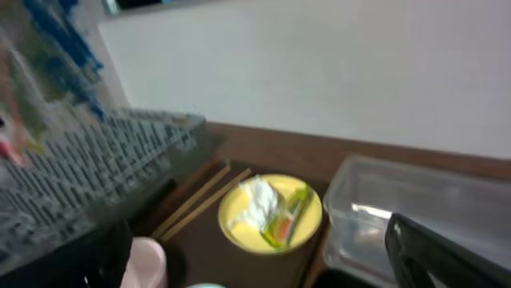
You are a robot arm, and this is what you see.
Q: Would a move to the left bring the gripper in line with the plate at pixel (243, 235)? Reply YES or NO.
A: YES.
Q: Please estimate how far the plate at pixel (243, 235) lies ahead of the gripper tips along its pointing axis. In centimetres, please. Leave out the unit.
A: 26.6
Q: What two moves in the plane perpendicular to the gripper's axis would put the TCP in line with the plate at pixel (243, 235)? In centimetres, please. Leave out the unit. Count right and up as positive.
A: (-1.8, -25.8)
